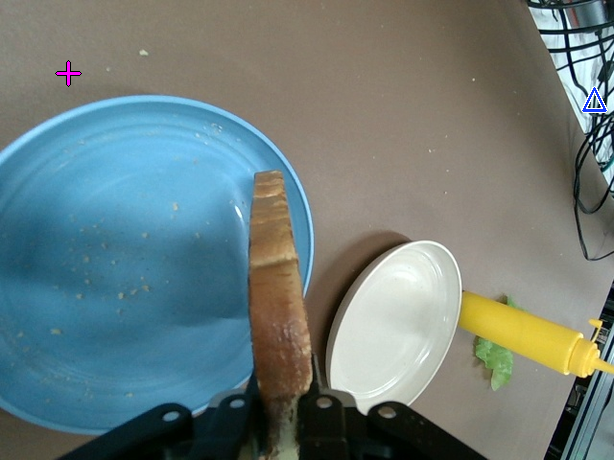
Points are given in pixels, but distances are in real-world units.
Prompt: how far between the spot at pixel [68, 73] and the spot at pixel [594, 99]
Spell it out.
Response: Seventy-five centimetres

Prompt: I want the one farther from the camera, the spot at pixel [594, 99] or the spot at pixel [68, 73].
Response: The spot at pixel [594, 99]

